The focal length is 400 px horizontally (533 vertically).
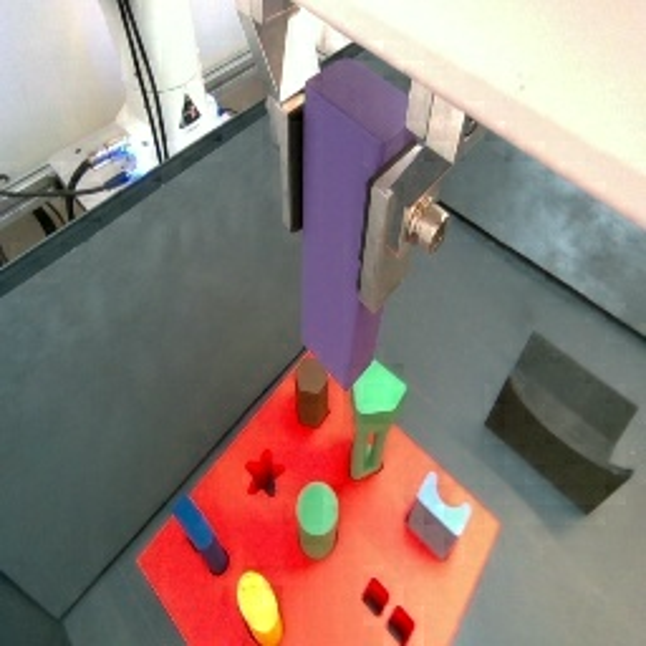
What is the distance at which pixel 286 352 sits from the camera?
49.2 cm

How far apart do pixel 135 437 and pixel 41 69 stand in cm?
66.6

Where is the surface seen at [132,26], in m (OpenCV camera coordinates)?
(-0.216, -0.265, 0.462)

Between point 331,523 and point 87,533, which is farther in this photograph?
point 87,533

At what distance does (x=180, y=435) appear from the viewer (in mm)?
422

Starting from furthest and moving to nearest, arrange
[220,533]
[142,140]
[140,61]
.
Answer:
[142,140], [140,61], [220,533]

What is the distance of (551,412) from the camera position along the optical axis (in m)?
0.459

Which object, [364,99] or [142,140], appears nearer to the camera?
[364,99]

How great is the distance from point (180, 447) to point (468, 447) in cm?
31.8

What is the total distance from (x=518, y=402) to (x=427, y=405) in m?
0.101

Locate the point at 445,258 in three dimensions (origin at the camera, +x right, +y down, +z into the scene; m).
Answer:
(0.195, -0.076, 0.592)

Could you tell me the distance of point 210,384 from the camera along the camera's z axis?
1.441ft

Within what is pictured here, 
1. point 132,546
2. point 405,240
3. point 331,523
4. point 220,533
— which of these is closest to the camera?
point 405,240

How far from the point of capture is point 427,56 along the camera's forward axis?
7.4 centimetres

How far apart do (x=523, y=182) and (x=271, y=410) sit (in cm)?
45.3

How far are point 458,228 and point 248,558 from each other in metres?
0.482

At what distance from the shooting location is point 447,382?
48.8 centimetres

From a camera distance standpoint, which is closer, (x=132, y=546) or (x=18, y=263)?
(x=18, y=263)

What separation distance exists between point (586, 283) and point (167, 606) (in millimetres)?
584

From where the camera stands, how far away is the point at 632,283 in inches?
20.34

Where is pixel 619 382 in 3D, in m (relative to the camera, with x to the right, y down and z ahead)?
(0.378, 0.053, 0.486)

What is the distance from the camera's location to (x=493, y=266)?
584mm

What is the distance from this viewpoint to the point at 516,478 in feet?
1.407
